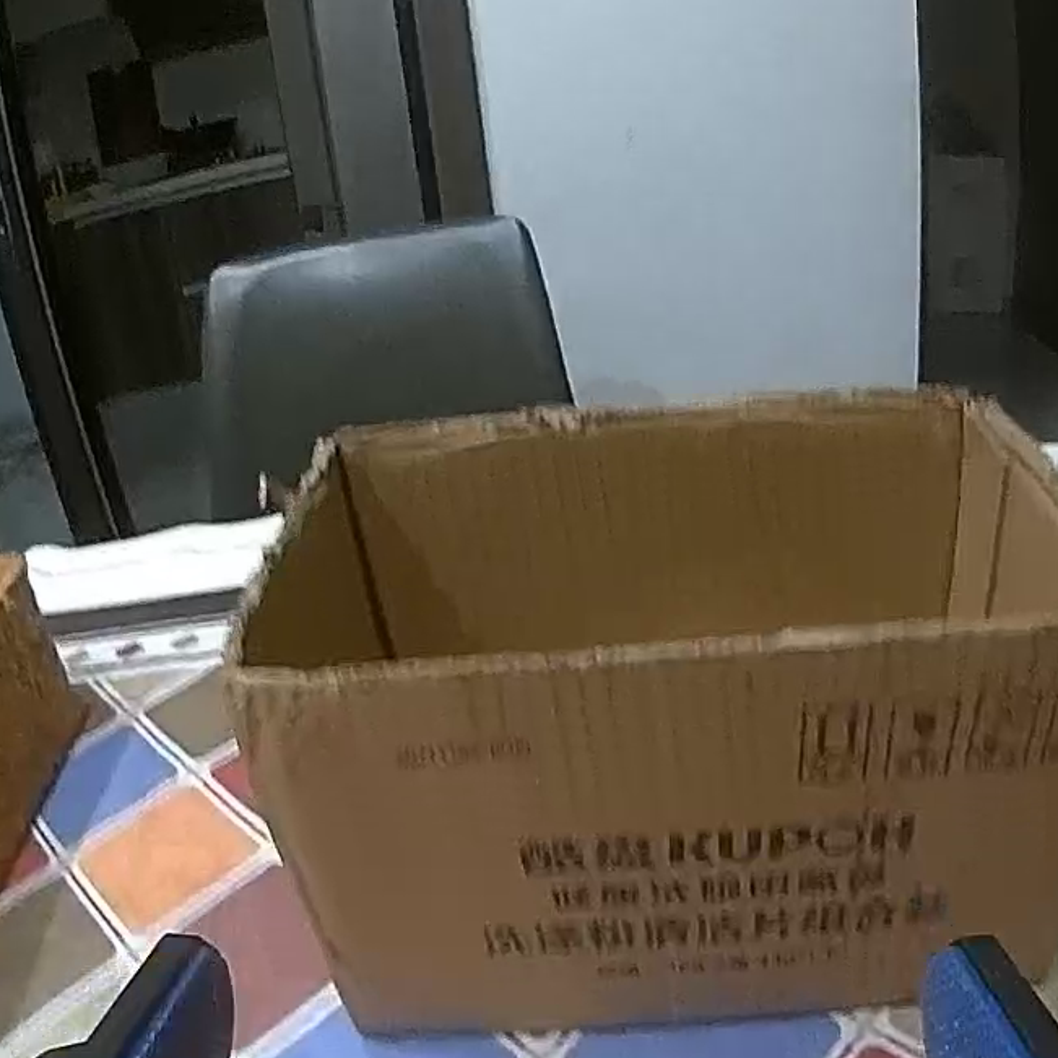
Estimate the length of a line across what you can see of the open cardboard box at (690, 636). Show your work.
Real span ≈ 20.4 cm
Edges: (674, 407), (717, 1020)
Apparent span = √((717 − 674)² + (1020 − 407)²) = 615 px
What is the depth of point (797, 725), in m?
0.226
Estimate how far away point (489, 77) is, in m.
1.120
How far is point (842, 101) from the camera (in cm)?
115.1
